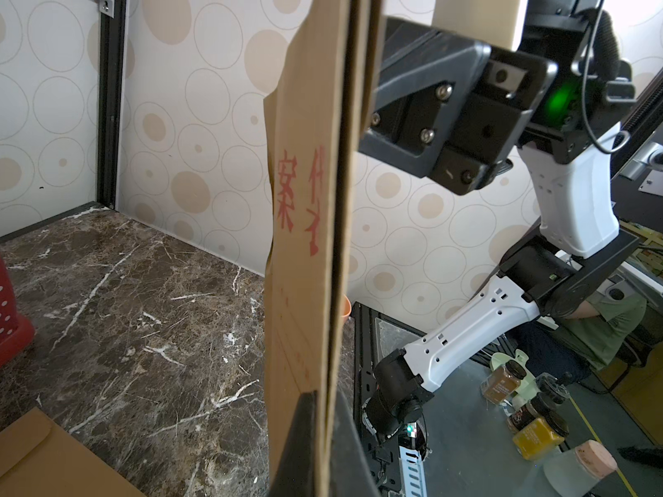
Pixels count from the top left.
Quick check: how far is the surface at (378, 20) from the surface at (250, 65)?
25.1 in
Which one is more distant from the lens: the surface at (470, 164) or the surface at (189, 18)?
The surface at (189, 18)
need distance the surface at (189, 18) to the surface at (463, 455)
38.5 in
